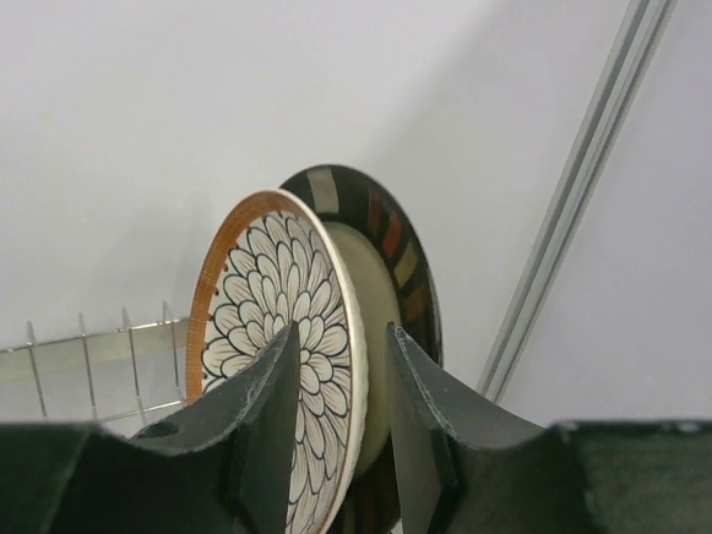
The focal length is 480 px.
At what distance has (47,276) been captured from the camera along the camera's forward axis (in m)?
0.340

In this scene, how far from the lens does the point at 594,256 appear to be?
21.85 inches

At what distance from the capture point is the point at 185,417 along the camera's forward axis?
8.0cm

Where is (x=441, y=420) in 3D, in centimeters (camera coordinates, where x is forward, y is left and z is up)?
(7.7, -1.4, -2.5)

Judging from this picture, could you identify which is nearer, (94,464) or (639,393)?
(94,464)

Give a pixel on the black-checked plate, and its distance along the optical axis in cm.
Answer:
(393, 238), 23.4 cm

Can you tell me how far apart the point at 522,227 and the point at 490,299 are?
0.340 feet

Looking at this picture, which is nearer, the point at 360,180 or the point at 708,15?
the point at 360,180

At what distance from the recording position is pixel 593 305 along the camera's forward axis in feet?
1.848

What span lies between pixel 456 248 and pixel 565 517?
0.512 m

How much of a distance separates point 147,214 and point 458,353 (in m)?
0.444

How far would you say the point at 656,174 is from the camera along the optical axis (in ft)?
1.604

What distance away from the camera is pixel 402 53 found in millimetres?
385

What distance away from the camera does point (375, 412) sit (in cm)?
23.5

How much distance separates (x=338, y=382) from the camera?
0.247 m

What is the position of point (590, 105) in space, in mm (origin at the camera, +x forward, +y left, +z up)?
(513, -250, 172)

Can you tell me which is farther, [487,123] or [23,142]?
[487,123]

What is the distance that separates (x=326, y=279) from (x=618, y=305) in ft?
1.363
